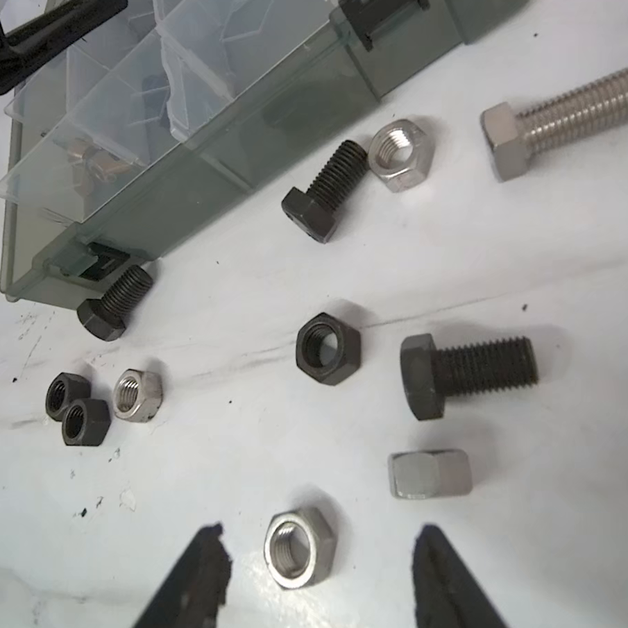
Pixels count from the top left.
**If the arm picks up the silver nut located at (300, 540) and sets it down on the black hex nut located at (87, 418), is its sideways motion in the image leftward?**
Yes

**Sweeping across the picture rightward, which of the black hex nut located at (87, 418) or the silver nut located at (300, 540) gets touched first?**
The black hex nut

